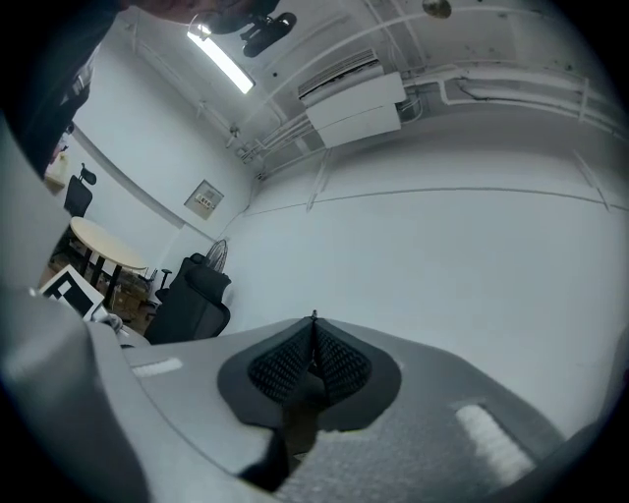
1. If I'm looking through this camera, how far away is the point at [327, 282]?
87.1 cm
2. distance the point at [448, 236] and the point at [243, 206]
278.0 cm
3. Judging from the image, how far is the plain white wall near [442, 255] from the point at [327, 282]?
62.9 cm
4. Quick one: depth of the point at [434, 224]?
65.4 cm
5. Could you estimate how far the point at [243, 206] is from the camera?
246.5 cm
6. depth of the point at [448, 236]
58.5 cm
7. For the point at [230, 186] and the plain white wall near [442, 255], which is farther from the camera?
the point at [230, 186]
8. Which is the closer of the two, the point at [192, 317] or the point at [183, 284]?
the point at [192, 317]
